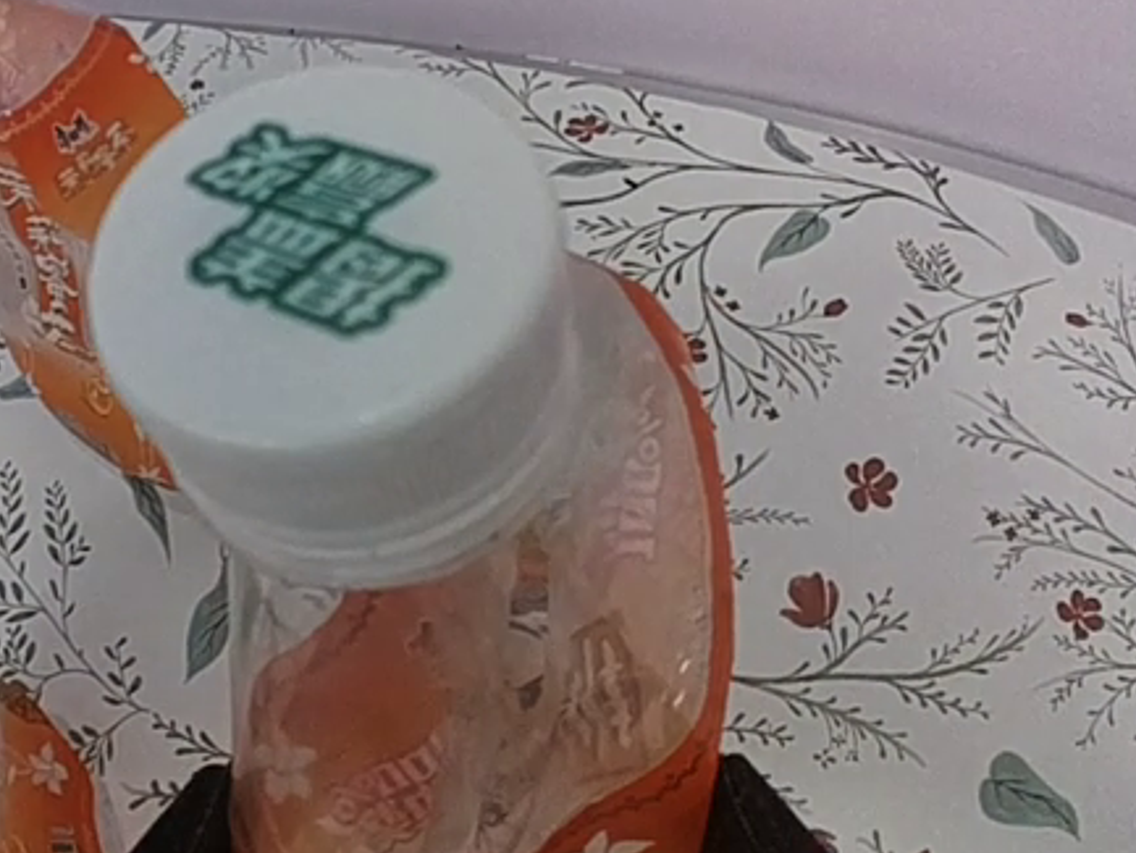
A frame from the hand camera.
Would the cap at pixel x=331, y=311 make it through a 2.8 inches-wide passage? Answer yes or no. Yes.
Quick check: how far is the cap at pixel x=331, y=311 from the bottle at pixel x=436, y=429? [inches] 0.4
